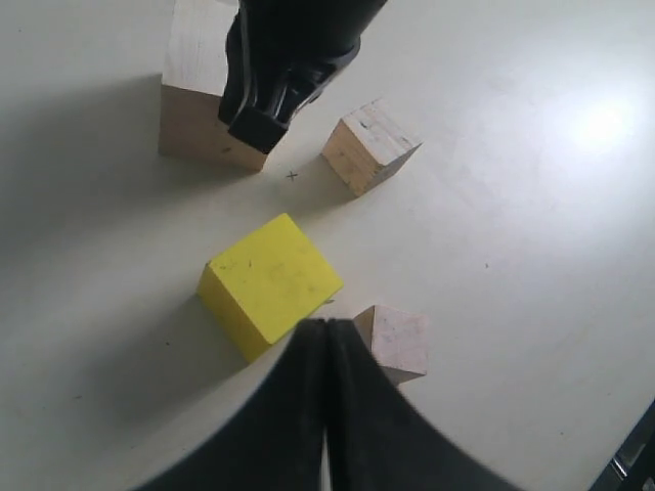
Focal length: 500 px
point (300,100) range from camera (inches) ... 10
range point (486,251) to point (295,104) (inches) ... 10
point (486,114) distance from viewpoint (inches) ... 20
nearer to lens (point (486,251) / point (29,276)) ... point (29,276)
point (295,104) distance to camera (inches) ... 10
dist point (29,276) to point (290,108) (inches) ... 8
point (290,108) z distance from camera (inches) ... 10
